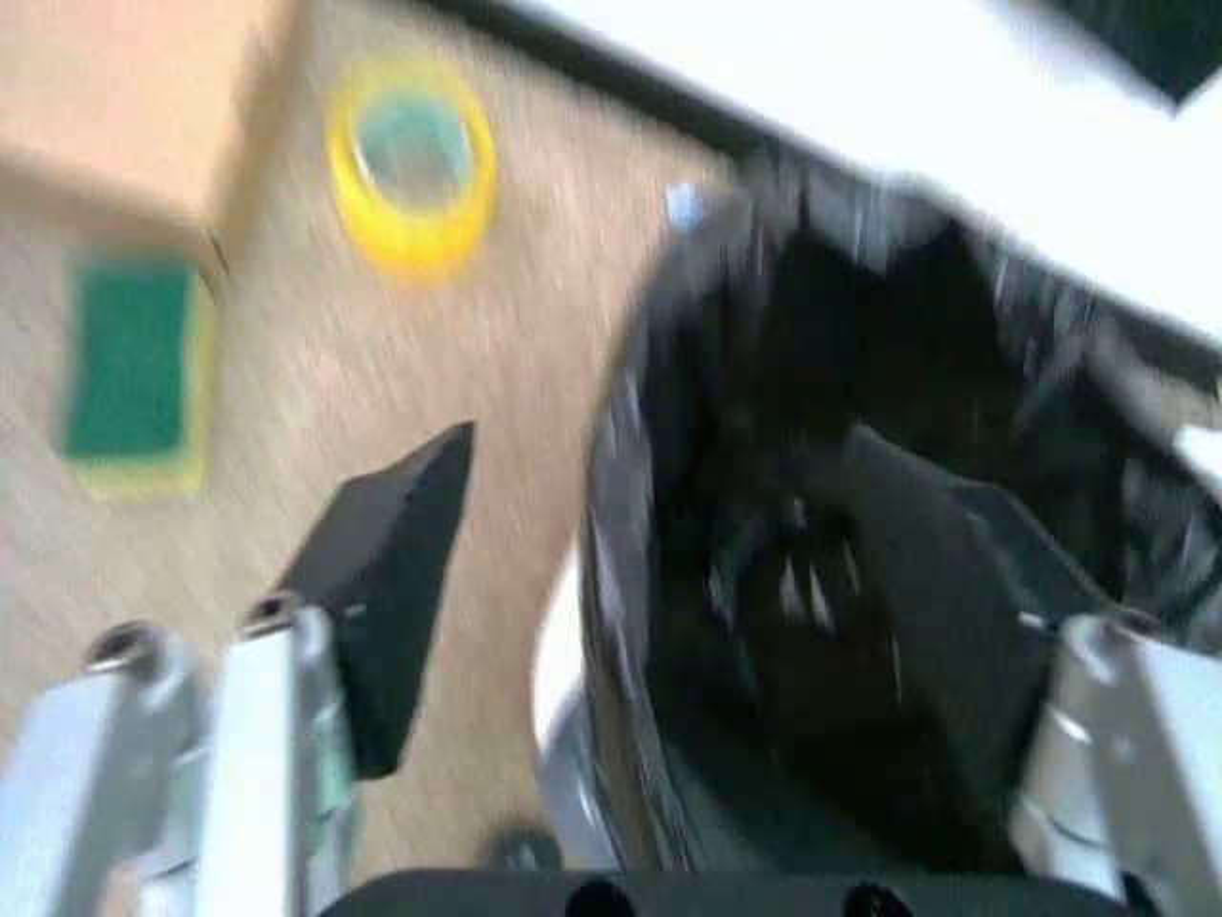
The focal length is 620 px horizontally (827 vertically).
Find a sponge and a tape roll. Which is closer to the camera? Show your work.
Sponge: pixel (138, 411), depth ≈ 38.5 cm
Tape roll: pixel (417, 224), depth ≈ 47.6 cm
Compare the depths: 38.5 < 47.6
Closer: sponge
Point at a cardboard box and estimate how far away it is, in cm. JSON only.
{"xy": [142, 106], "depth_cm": 38.2}
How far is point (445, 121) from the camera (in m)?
0.489
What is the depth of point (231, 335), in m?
0.438
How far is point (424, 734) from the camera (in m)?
0.402
